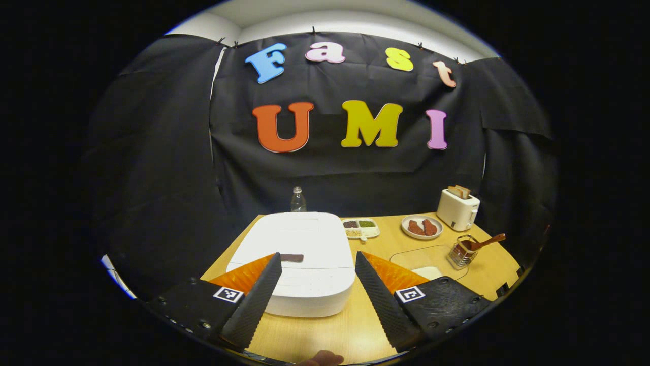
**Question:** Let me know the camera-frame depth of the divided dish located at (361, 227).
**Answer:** Approx. 61.6 centimeters

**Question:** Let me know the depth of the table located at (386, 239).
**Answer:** Approx. 55.2 centimeters

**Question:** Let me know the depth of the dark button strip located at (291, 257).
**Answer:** Approx. 23.4 centimeters

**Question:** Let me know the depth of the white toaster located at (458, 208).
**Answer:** Approx. 49.0 centimeters

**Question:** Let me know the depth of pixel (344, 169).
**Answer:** Approx. 83.4 centimeters

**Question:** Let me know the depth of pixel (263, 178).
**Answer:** Approx. 81.4 centimeters

